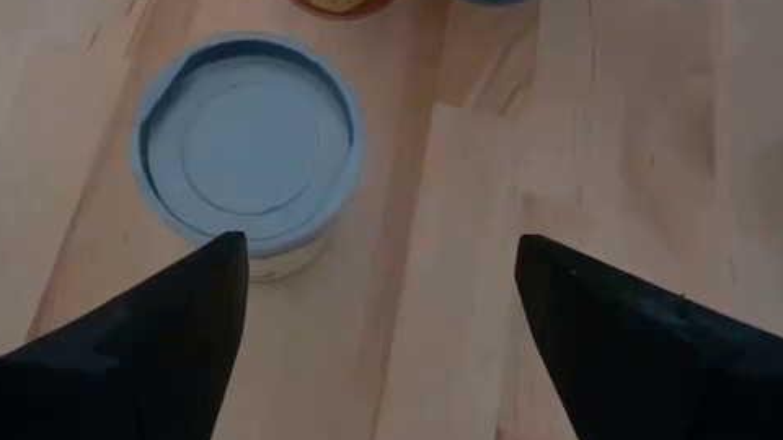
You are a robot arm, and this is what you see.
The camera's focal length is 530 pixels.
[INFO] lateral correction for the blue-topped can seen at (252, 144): left
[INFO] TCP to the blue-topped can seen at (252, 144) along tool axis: 5.2 centimeters
